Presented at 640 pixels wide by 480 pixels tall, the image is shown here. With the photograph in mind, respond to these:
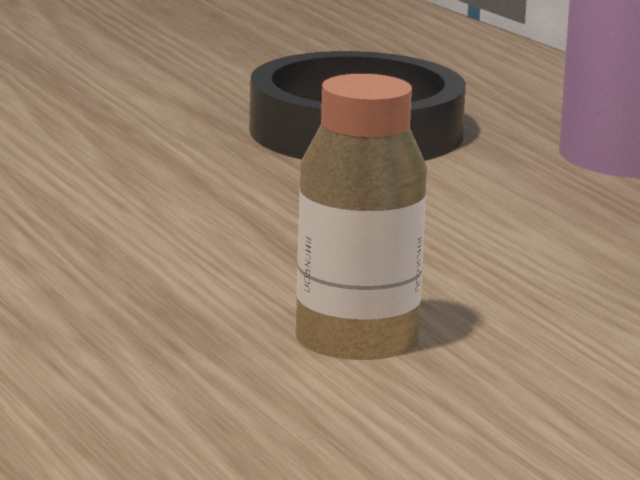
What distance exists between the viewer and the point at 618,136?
1006mm

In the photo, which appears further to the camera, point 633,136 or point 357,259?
point 633,136

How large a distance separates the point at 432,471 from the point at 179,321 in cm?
14.3

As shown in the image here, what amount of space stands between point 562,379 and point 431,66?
296mm

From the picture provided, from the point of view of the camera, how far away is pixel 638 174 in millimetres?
1009

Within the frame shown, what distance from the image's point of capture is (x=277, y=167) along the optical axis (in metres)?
1.008

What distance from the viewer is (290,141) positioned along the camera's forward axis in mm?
1019

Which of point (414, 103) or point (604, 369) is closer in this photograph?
point (604, 369)

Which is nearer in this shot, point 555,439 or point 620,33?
point 555,439

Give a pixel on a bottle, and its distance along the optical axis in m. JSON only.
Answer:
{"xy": [361, 223], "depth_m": 0.799}

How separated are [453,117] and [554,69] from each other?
5.78 inches

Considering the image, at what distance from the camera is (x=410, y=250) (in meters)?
0.811

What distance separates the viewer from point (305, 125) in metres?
1.013

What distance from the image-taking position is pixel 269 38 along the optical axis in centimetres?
119.9

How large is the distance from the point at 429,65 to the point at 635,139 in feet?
0.376

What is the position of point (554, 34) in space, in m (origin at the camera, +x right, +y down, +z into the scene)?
(0.117, -0.102, 1.195)

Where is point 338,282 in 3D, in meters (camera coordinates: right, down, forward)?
(0.006, 0.014, 0.808)

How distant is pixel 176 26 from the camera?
1.215 metres
